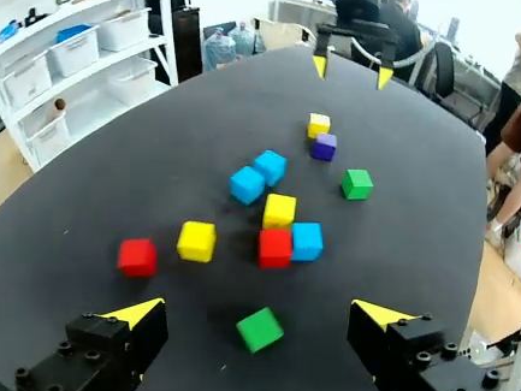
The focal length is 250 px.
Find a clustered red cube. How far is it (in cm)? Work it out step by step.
Position in the image: (276, 247)
Endpoints: (275, 229), (275, 267)
Size in pixels = 267 − 229 = 38 px
Physical size ≈ 4.1 cm
Depth = focal length × physical size ÷ size in pixels = 250 × 4.1 ÷ 38 = 27.0 cm
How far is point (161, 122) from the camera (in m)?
0.420
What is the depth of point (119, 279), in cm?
25.0
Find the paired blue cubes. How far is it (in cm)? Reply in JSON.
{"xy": [248, 184], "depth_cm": 30.0}
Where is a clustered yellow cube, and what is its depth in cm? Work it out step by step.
Position in the image: (280, 209)
Endpoints: (263, 210), (294, 215)
Size in pixels = √((294 − 263)² + (215 − 210)²) = 31 px
Physical size ≈ 3.5 cm
Depth = focal length × physical size ÷ size in pixels = 250 × 3.5 ÷ 31 = 28.2 cm
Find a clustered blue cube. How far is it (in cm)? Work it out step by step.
Position in the image: (308, 240)
Endpoints: (307, 223), (307, 261)
Size in pixels = 261 − 223 = 38 px
Physical size ≈ 4.2 cm
Depth = focal length × physical size ÷ size in pixels = 250 × 4.2 ÷ 38 = 27.6 cm
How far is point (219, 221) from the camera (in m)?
0.303
